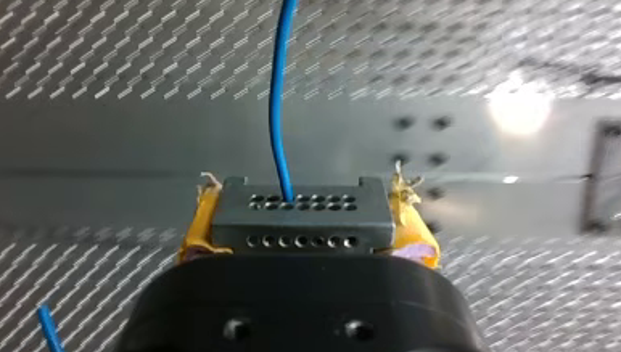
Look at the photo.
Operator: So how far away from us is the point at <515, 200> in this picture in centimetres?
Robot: 41.7
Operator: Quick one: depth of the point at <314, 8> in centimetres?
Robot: 38.8
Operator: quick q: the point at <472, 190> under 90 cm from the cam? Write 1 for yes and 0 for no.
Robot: 1
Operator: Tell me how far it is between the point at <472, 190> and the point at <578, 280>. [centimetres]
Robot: 12.6
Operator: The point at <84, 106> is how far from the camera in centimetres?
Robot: 41.3
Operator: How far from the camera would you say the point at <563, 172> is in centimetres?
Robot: 41.0
